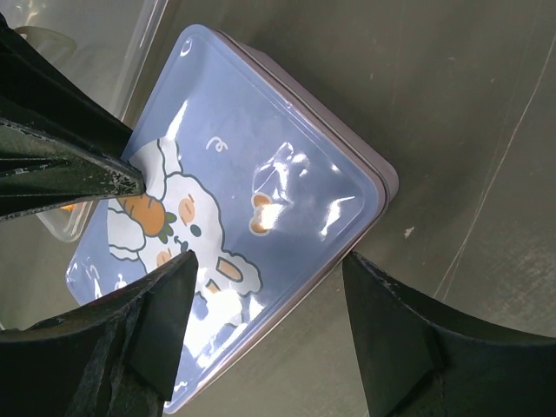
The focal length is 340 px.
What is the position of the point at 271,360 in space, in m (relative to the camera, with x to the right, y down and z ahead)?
(-0.004, 0.099, 0.225)

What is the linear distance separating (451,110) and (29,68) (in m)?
0.191

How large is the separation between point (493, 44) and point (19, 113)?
0.644ft

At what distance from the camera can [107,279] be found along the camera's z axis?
0.670 ft

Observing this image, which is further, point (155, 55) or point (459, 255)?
point (155, 55)

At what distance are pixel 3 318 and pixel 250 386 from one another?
1.139 feet

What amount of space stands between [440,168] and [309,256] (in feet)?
0.250

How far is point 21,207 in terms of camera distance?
0.519ft

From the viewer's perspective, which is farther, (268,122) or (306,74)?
(306,74)

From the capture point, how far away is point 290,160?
0.135 m

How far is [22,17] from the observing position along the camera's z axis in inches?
10.83

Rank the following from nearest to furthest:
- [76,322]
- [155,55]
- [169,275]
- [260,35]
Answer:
[76,322]
[169,275]
[260,35]
[155,55]

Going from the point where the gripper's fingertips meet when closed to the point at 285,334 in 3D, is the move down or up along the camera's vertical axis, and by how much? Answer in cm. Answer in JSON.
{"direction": "down", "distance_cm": 5.8}

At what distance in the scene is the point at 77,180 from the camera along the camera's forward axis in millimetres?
161

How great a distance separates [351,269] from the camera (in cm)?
13.3

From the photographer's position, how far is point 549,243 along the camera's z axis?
14.4 cm

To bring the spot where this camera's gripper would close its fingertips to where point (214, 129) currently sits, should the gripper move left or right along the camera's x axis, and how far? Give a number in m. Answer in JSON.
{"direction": "left", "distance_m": 0.024}

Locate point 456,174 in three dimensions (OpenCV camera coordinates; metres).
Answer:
(0.082, -0.017, 0.155)

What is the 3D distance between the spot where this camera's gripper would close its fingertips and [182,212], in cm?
5.2

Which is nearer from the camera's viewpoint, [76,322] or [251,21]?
[76,322]

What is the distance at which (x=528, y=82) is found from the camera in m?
0.137

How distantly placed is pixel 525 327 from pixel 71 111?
0.241m

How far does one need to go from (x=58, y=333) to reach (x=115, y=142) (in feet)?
0.476

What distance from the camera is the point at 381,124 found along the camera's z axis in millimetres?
166

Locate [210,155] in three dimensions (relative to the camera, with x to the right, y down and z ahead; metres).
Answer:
(-0.030, -0.025, 0.154)

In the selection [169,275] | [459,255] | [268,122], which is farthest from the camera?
[459,255]

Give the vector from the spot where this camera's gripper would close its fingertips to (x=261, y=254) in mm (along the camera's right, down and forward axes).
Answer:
(-4, -1, 1)
